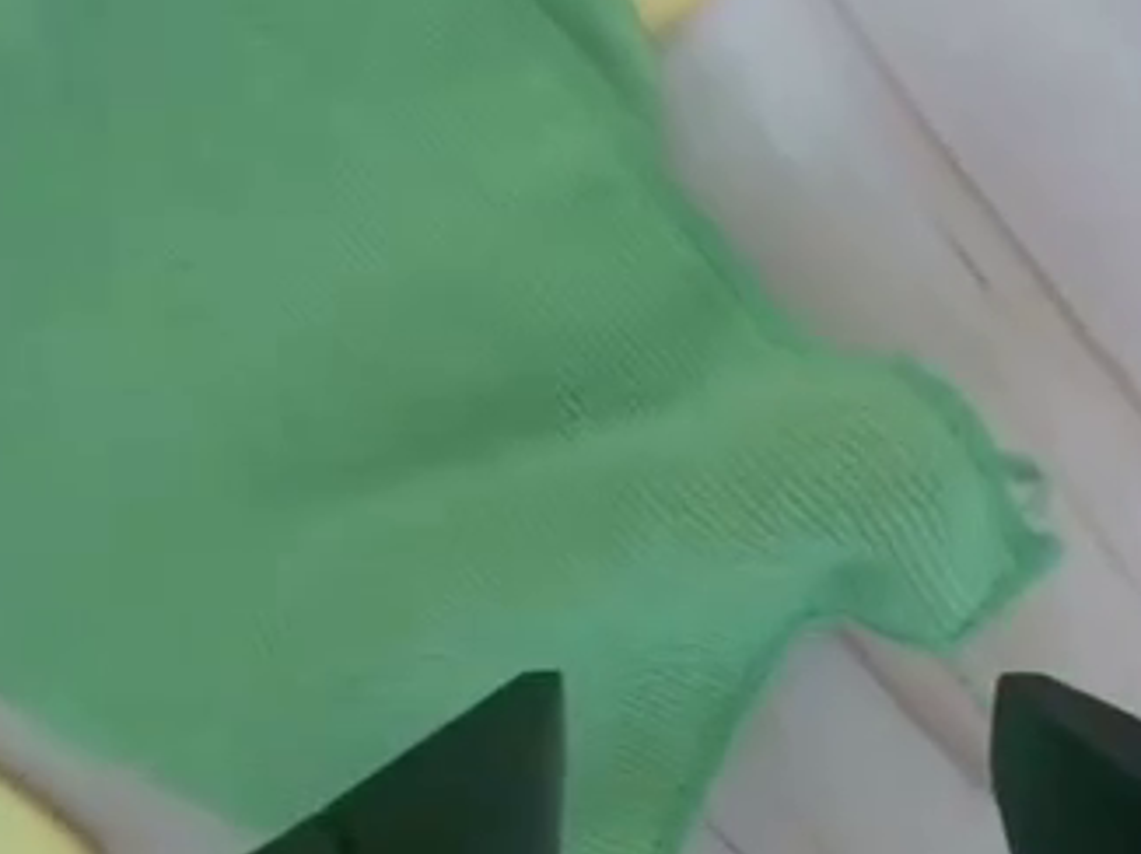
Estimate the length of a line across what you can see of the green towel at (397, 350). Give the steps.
Physical span ≈ 17.2 cm
Edges: (5, 694), (661, 120)
Apparent span = sqrt((661 - 5)^2 + (694 - 120)^2) = 872 px
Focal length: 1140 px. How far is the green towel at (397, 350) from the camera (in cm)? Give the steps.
Depth = focal length * physical span / apparent span = 1140 * 17.2 / 872 = 22.5 cm
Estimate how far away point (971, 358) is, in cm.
21.2
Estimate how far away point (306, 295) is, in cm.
20.4
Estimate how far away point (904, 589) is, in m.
0.208
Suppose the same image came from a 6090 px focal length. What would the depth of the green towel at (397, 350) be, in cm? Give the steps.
Depth = focal length * physical span / apparent span = 6090 * 17.2 / 872 = 120.1 cm
